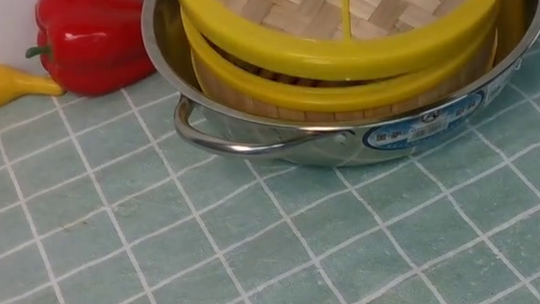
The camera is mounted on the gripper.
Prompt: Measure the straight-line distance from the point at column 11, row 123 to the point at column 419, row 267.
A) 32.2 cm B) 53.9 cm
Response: A

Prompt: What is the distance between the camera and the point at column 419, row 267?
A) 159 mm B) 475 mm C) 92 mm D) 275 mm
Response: B

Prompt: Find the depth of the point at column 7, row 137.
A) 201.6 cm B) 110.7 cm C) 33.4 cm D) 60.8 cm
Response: D

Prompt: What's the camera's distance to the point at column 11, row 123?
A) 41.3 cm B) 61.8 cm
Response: B

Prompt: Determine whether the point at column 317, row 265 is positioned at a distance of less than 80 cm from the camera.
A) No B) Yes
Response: B

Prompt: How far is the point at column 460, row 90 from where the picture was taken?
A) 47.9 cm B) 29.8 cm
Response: A

